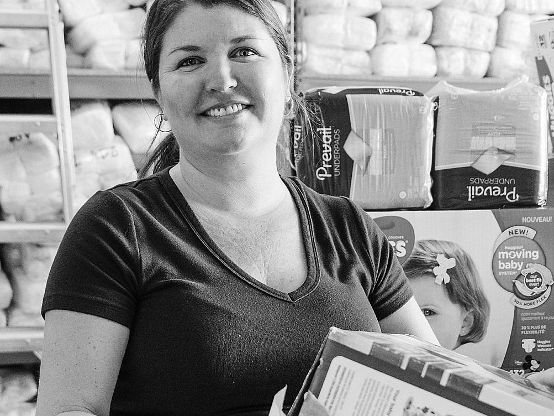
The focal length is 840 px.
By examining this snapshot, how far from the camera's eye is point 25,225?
6.25 ft

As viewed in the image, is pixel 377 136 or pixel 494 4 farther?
pixel 494 4

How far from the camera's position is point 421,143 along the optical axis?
5.84 feet

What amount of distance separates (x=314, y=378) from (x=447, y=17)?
190 centimetres

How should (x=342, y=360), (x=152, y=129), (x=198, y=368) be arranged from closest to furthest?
(x=342, y=360) → (x=198, y=368) → (x=152, y=129)

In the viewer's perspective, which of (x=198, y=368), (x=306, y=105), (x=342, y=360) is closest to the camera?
(x=342, y=360)

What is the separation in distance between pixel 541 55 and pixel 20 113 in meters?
1.41

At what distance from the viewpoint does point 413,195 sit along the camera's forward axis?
1.78 metres

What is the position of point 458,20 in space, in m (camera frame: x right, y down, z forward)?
(0.53, -0.54, 2.46)

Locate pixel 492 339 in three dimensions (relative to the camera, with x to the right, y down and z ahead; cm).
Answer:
(46, 28, 180)

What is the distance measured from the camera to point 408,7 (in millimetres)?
2436

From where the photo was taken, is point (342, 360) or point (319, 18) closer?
point (342, 360)

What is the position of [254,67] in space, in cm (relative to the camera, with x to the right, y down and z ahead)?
(-3, -18, 109)

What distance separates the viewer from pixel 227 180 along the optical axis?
3.76ft

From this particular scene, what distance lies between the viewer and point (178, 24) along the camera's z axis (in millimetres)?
1101

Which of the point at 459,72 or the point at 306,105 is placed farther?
the point at 459,72

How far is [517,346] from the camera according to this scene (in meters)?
1.81

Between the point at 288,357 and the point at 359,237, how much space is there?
0.93 ft

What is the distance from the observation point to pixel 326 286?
110 cm

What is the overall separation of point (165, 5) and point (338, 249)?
414 millimetres

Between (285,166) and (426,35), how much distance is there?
93 cm

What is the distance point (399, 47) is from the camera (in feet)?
7.90

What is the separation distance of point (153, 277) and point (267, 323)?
15 centimetres
